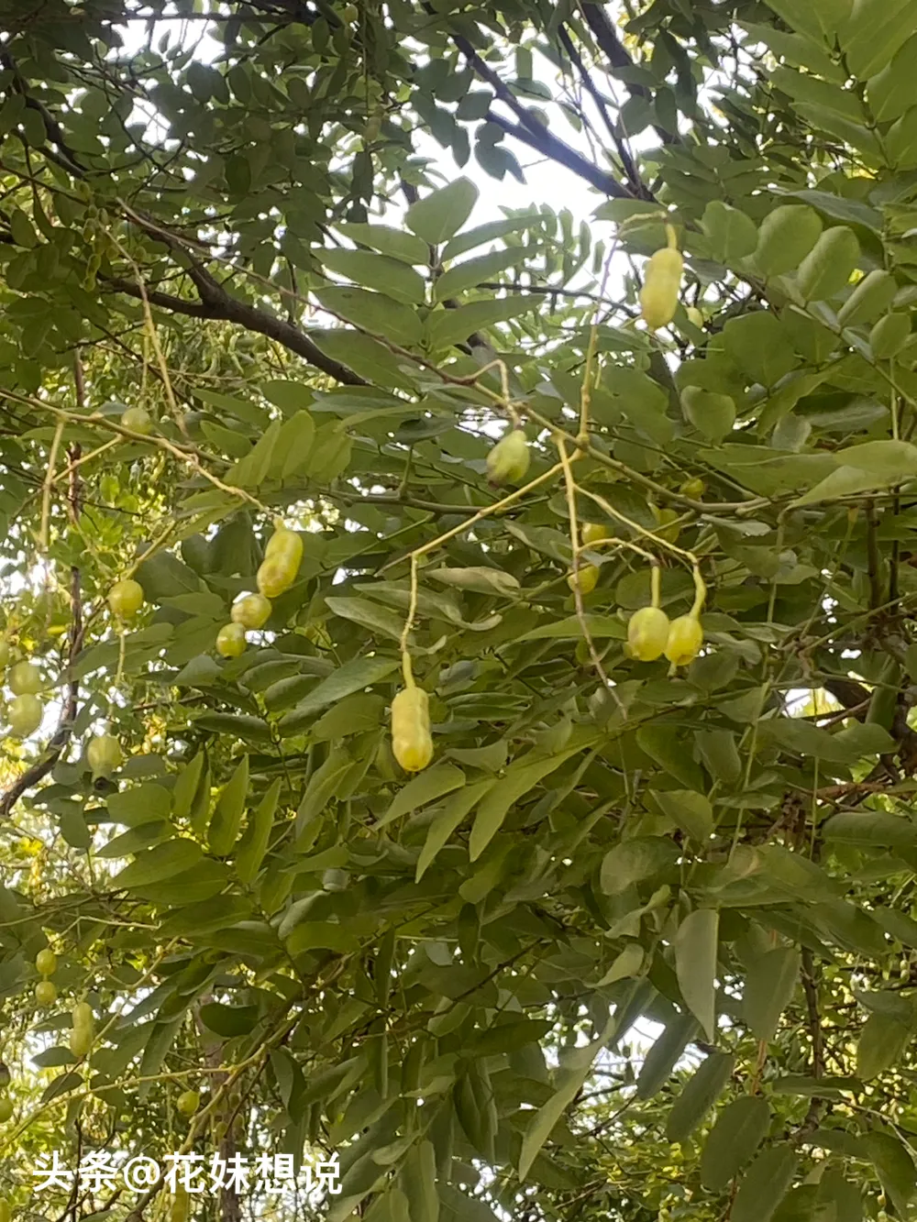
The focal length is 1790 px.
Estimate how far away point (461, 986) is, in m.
0.647
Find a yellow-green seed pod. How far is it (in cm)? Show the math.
Position in the image: (411, 730)
Edge pixels: (410, 687), (414, 771)
Apparent size = √((414 - 410)² + (771 - 687)²) = 84 px
Physical size ≈ 2.3 cm
Distance from the camera = focal length × physical size / apparent size = 1790 × 2.3 / 84 = 49.0 cm
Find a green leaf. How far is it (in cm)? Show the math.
Position in the image: (560, 1099)
Edge pixels: (519, 1177), (613, 1018)
Apparent size = √((613 - 519)² + (1177 - 1018)²) = 185 px
Physical size ≈ 5.6 cm
Distance from the camera = focal length × physical size / apparent size = 1790 × 5.6 / 185 = 54.2 cm
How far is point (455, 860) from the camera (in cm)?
63.9
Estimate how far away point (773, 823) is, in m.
0.671
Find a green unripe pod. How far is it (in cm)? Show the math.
Position in the image: (662, 287)
Edge pixels: (653, 330), (669, 246)
Apparent size = √((669 - 653)² + (330 - 246)²) = 86 px
Physical size ≈ 2.4 cm
Distance from the camera = focal length × physical size / apparent size = 1790 × 2.4 / 86 = 50.0 cm
